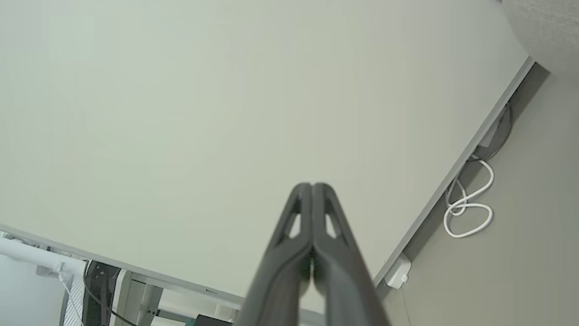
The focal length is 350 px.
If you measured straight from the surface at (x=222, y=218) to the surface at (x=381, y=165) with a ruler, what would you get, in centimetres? Around 42.1 centimetres, point to point.
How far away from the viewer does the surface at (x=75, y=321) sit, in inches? I'd say 51.4 inches.
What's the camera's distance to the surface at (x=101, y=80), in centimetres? The depth is 73.3 centimetres.
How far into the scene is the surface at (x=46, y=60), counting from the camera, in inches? Roughly 28.1 inches.
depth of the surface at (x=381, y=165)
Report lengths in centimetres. Depth: 80.5 centimetres.
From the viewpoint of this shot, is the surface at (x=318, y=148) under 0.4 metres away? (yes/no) No
